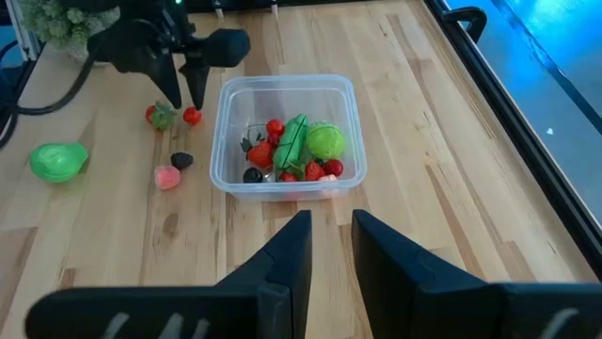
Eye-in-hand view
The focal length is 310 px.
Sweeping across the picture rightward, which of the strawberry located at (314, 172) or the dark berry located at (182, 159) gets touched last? The strawberry
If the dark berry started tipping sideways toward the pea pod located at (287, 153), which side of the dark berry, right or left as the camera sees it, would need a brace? Right
